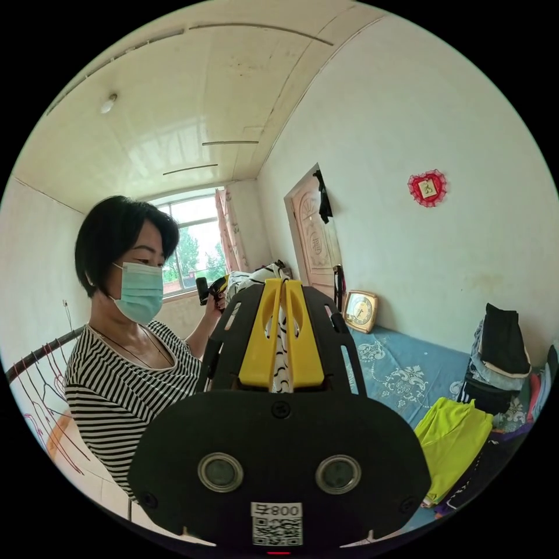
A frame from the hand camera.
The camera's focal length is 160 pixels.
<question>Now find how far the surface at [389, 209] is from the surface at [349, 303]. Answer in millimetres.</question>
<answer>1052 millimetres</answer>
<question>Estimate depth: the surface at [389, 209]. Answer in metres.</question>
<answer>1.081 metres</answer>
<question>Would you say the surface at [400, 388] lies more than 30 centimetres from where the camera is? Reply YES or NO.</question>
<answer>YES</answer>
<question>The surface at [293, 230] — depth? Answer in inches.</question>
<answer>111.9 inches</answer>
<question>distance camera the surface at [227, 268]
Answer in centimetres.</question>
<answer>371.3 centimetres</answer>
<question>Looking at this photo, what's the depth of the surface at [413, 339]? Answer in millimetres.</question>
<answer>1063 millimetres</answer>
